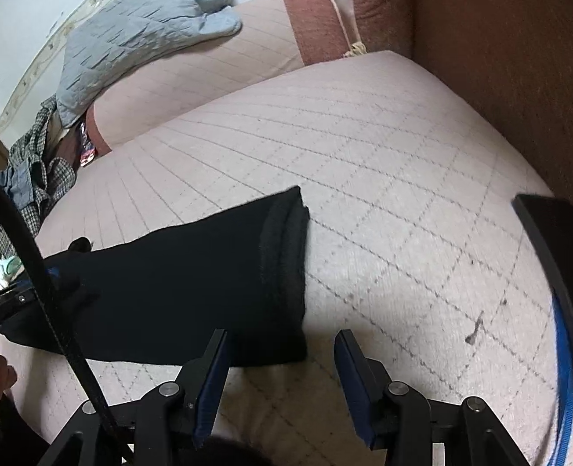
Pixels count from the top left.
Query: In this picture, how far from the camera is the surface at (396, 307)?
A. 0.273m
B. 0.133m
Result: B
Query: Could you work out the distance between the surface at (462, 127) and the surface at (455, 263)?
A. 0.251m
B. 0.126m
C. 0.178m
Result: C
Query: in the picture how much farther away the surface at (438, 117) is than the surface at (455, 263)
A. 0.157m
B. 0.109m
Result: B
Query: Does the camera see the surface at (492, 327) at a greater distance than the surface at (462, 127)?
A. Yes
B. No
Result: B
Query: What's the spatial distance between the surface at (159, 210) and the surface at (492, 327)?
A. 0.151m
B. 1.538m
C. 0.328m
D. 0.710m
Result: C
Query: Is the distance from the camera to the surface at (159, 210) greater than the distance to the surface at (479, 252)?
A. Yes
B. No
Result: A
